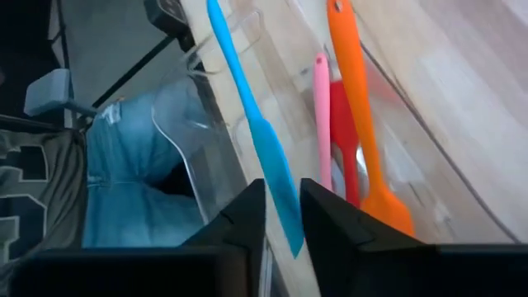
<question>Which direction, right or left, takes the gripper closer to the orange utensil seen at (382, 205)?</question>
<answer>right</answer>
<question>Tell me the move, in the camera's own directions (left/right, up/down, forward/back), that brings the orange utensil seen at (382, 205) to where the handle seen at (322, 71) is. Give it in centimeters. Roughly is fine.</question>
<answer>left: 4 / up: 11 / forward: 4</answer>
